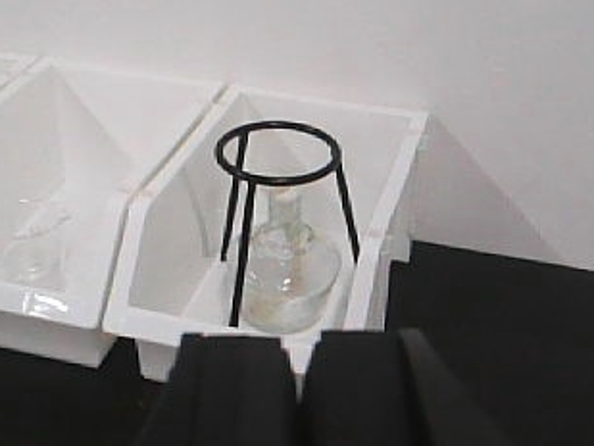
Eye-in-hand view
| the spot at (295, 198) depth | 24.3 in |
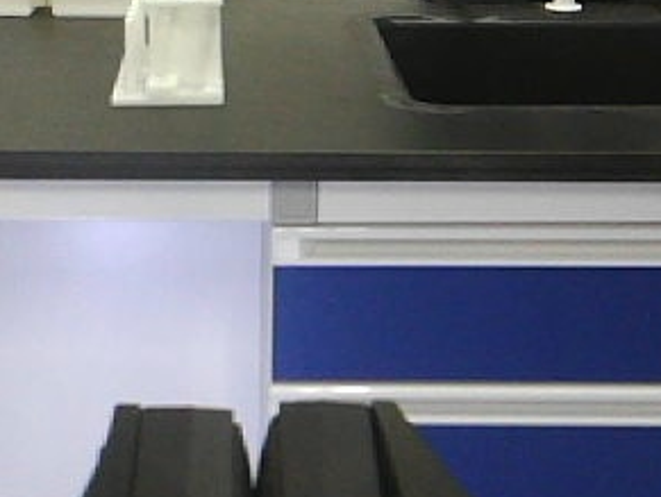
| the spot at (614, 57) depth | 55.1 in |
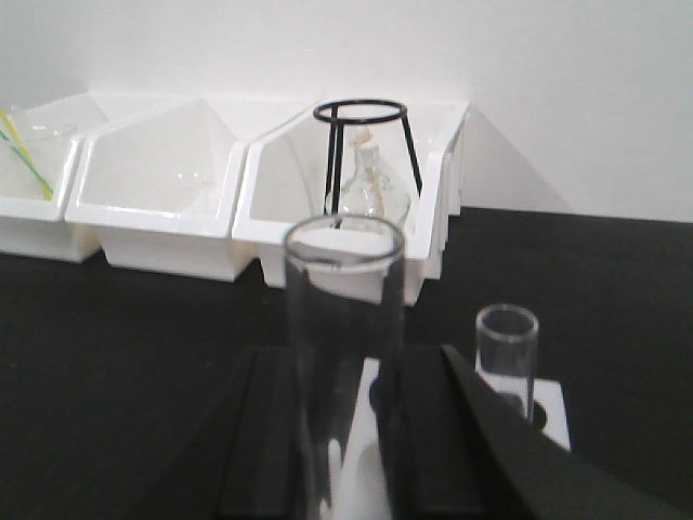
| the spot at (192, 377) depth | 14.0 in |
